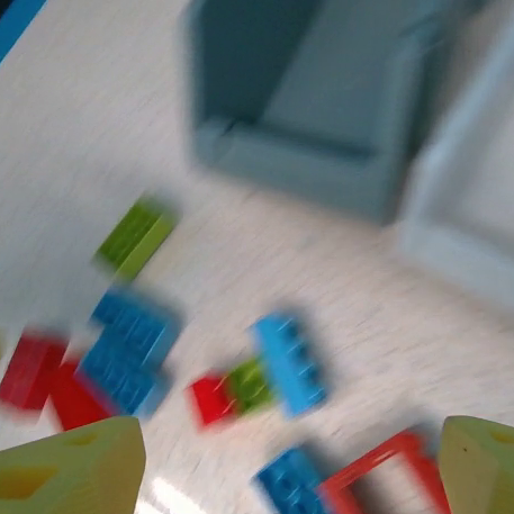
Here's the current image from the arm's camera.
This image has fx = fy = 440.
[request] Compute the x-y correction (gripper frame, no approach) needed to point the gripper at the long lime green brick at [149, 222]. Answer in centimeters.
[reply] 11.0cm left / 4.6cm down
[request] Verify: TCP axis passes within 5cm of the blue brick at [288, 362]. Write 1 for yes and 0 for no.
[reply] 0
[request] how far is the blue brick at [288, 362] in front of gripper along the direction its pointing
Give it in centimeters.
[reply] 15.0cm
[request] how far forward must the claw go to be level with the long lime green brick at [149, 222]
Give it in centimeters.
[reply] 26.5cm
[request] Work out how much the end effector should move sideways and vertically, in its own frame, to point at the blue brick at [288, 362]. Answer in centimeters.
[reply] 0.1cm right / 9.6cm down
